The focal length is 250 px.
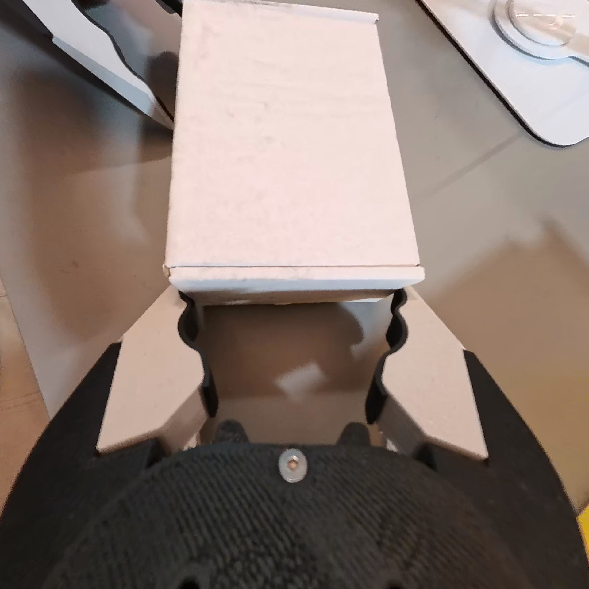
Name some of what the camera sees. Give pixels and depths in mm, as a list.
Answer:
- closed white mailer box [286,153]: 110 mm

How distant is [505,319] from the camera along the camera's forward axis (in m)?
0.163

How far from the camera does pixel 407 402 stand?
6.6cm

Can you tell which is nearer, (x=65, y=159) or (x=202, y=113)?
(x=202, y=113)

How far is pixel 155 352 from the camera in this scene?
0.080 metres

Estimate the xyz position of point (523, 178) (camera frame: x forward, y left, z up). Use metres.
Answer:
(0.192, -0.177, 0.090)

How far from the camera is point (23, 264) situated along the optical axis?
0.141 meters

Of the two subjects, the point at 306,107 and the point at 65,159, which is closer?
the point at 306,107

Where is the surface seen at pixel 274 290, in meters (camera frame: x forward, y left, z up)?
(0.111, 0.009, 0.002)

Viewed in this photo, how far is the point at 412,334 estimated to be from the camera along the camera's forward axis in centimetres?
8.9

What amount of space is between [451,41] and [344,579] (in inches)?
13.76

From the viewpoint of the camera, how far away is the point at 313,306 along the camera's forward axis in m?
0.153

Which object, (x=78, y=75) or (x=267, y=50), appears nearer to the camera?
(x=267, y=50)

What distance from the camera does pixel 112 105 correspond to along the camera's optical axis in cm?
17.1

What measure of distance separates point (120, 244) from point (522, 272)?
266mm

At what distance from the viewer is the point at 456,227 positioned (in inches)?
6.93

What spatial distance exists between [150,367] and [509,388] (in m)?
0.195

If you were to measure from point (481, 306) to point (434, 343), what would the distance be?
110 mm
